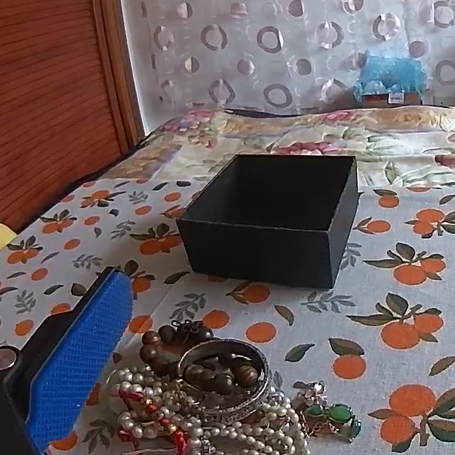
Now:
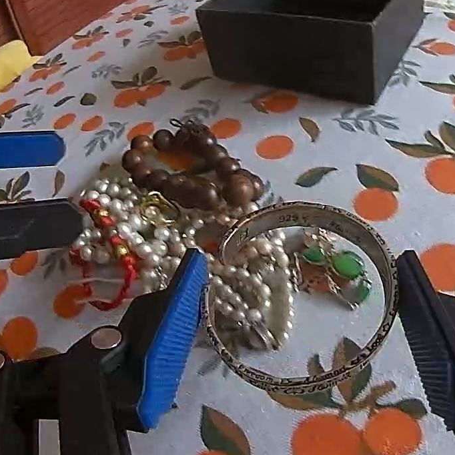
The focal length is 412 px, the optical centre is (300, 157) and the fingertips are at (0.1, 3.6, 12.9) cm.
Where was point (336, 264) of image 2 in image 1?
[332, 414]
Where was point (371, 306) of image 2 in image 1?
[363, 437]
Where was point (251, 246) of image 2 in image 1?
[270, 412]
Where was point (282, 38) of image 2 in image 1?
[256, 246]
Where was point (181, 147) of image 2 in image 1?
[183, 340]
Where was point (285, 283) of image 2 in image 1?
[299, 433]
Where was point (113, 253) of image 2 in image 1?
[165, 431]
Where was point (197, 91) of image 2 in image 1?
[181, 285]
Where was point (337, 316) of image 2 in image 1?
[341, 448]
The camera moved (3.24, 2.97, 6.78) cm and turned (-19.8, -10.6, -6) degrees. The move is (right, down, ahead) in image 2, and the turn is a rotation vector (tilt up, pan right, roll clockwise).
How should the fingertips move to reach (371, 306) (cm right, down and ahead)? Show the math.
Match in image 1: (363, 437)
Lens distortion: large, but it has little effect on this depth
With the camera's turn undone = (363, 437) rotated by (19.8, 10.6, 6) degrees = (409, 277)
Parallax in x = 409 − 371 = 38 px
Pixels from centre = 409 − 300 = 109 px
Depth = (focal length × move right − pixels from centre × move ahead) ÷ parallax = (412 × 3.24 − 109 × 6.78) ÷ 38 = (1334.88 − 739.02) ÷ 38 = 595.86 ÷ 38 = 15.7 cm
Right of the camera ≈ 2.8 cm
Down from the camera ≈ 6.0 cm
From the fingertips = (right, down, depth) − fingertips = (2.8, 6.0, 15.7) − (0.1, 3.6, 12.9) = (2.7, 2.4, 2.8) cm
Is that point where the fingertips would close? no
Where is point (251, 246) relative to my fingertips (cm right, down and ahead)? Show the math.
Match in image 1: (270, 412)
Lens distortion: too large to triangulate
Depth ≈ 16.3 cm
Right of the camera = (x − centre x) × depth ÷ focal length = (251 − 300) × 16.3 ÷ 412 = -1.9 cm
Down from the camera = (y − centre y) × depth ÷ focal length = (246 − 157) × 16.3 ÷ 412 = 3.5 cm
From the fingertips = (right, down, depth) − fingertips = (-1.9, 3.5, 16.3) − (0.1, 3.6, 12.9) = (-2.0, -0.1, 3.4) cm
Is that point where the fingertips would close? no
